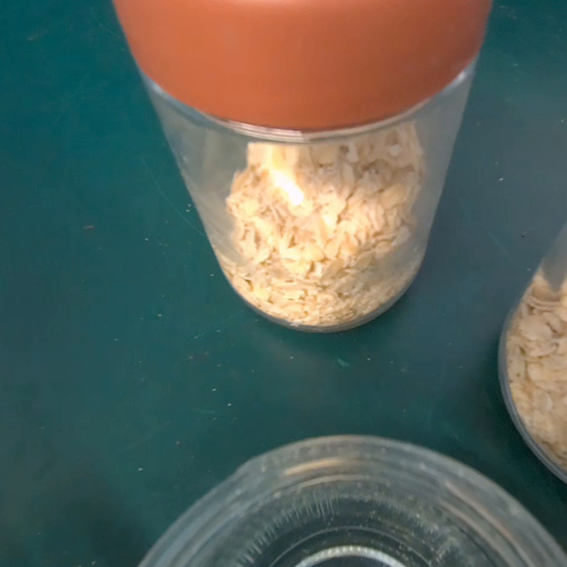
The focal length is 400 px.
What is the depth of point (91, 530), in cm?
12.9
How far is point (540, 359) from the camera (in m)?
0.11
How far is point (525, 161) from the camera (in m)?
0.21
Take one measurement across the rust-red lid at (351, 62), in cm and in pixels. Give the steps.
True size ≈ 7.0 cm
Opposite edges: (137, 62), (470, 62)
Apparent size = 470 − 137 = 333 px
